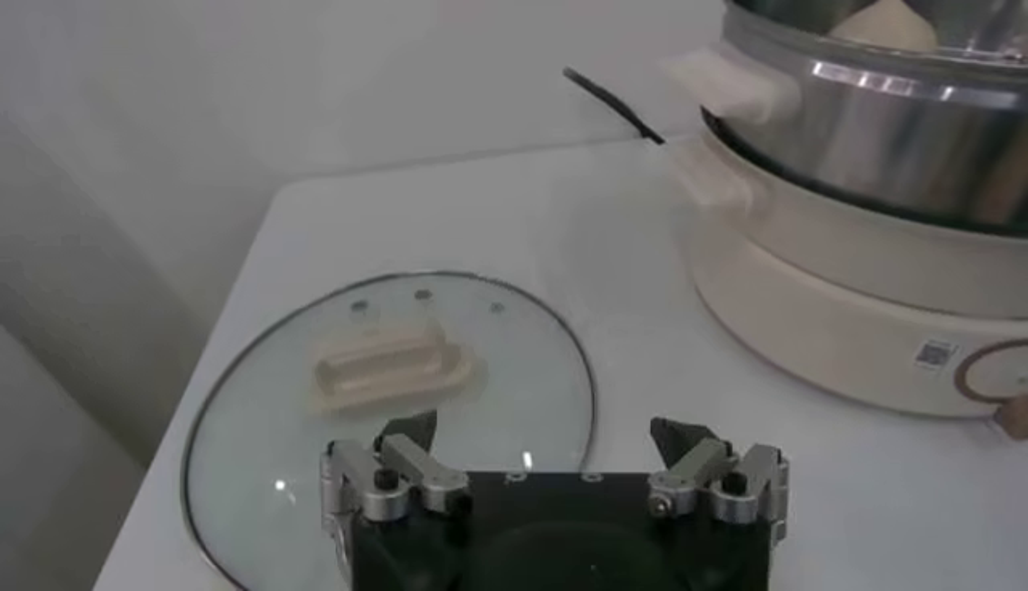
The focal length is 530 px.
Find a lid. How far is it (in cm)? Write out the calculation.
Pixel: (501, 374)
Edge pixels: (185, 516), (566, 324)
Span in the image = √((566 - 185)² + (516 - 324)²) = 427 px
True span ≈ 27.9 cm
Distance = focal length · true span / span in the image = 530 · 27.9 / 427 = 34.6 cm
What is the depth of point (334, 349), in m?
0.346
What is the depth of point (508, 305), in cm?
43.4
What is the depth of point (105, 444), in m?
0.685
